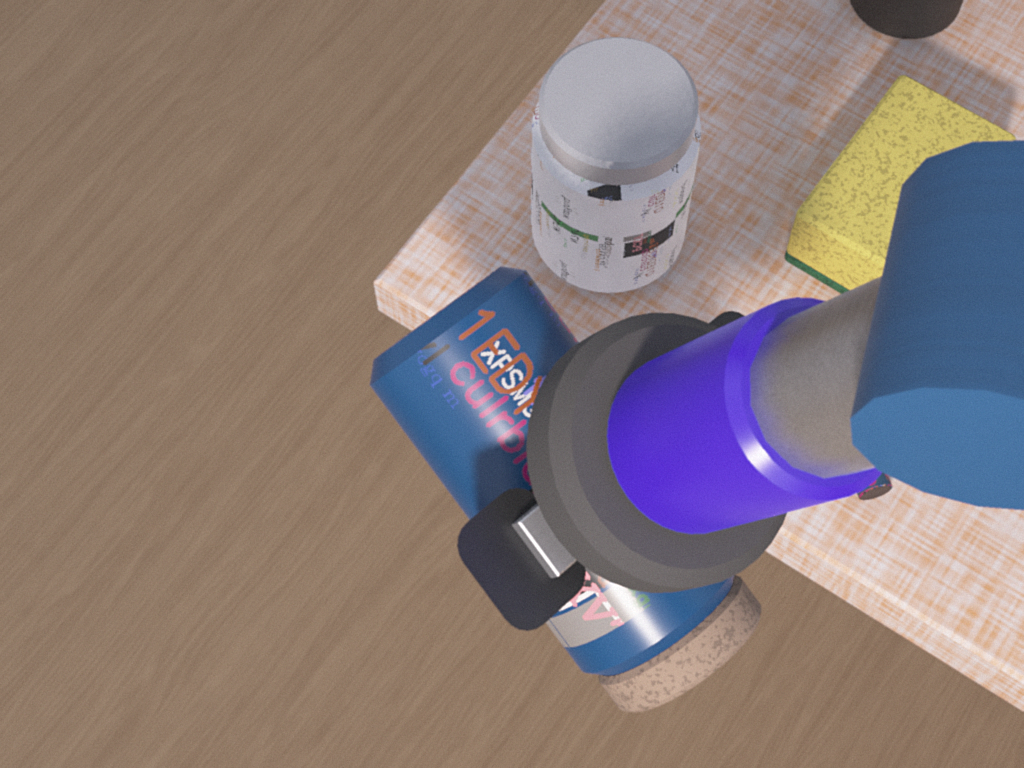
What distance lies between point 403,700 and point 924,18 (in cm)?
95.7

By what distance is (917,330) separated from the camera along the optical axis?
13.03 inches

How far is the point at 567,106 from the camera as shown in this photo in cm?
63.5

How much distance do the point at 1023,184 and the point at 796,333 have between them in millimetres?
74

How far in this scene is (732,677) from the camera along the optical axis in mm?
1544

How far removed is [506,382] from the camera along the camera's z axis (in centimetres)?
51.9

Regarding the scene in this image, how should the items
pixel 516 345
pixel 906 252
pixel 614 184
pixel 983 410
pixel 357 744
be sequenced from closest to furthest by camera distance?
1. pixel 983 410
2. pixel 906 252
3. pixel 516 345
4. pixel 614 184
5. pixel 357 744

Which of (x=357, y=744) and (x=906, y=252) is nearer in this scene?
(x=906, y=252)

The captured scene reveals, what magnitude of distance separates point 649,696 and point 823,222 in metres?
0.238

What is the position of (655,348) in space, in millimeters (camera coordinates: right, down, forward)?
(42, -10, 482)

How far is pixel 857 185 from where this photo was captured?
0.689m

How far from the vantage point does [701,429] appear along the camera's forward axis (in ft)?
1.373

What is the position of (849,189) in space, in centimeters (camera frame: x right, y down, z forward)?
(14.0, -8.1, 68.9)

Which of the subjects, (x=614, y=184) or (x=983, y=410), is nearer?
(x=983, y=410)

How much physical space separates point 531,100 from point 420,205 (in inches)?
40.05

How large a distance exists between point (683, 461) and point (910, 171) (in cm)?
30.8

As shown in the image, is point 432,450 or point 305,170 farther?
point 305,170

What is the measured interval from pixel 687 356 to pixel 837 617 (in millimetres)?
1184

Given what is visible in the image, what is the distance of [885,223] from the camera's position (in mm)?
681

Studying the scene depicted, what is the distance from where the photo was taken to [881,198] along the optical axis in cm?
68.7

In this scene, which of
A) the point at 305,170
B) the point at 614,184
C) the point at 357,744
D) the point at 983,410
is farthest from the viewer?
the point at 305,170

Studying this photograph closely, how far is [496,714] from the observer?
5.025ft

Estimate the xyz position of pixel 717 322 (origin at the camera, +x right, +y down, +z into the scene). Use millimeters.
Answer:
(66, -20, 529)
